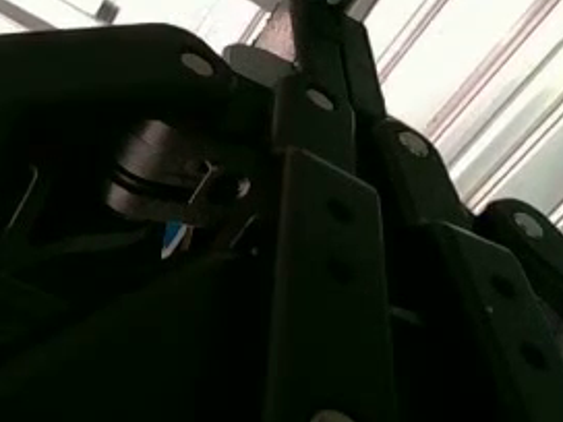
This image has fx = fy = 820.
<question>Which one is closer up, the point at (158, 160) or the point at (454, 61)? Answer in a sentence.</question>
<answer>That would be the point at (158, 160).</answer>
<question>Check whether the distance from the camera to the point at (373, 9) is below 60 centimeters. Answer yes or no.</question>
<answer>Yes</answer>
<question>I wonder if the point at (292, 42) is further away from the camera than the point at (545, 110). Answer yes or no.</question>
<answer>No</answer>
